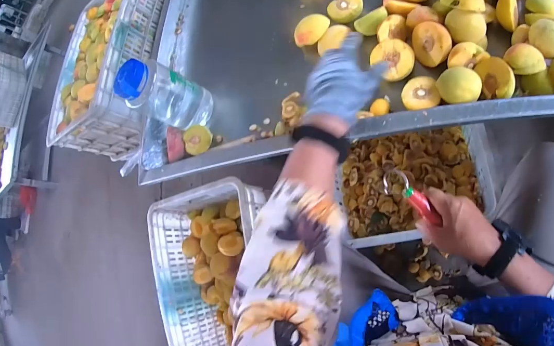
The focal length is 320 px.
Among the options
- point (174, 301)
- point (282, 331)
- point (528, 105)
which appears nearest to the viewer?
point (282, 331)

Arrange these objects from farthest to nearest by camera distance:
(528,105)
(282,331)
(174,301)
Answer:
(174,301)
(528,105)
(282,331)

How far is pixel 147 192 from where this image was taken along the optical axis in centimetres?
126.0

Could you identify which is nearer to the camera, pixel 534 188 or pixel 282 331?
pixel 282 331

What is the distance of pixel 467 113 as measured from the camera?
0.354 m

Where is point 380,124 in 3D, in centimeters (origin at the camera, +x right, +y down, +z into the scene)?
(13.6, -6.6, 41.0)

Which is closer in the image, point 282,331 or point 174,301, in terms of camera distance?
point 282,331

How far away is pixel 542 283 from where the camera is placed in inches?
9.44

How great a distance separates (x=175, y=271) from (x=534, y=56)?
0.969 metres

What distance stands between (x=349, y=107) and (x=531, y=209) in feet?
0.964

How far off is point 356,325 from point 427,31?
1.344 feet

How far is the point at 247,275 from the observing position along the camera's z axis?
0.992 ft

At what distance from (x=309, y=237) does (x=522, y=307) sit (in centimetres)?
23.6

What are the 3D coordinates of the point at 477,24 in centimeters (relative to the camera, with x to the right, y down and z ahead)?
(27.6, -23.1, 36.3)

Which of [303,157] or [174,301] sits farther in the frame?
[174,301]

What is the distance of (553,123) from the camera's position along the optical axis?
0.609m

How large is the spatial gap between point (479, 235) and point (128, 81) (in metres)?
0.536

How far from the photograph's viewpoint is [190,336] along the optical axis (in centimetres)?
82.3

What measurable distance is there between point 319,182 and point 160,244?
689 mm

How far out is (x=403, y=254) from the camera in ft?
2.492

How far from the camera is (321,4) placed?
0.620 m

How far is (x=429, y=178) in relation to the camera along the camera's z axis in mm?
618

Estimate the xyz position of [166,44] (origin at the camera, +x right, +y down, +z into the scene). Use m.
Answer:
(-0.291, -0.321, 0.728)
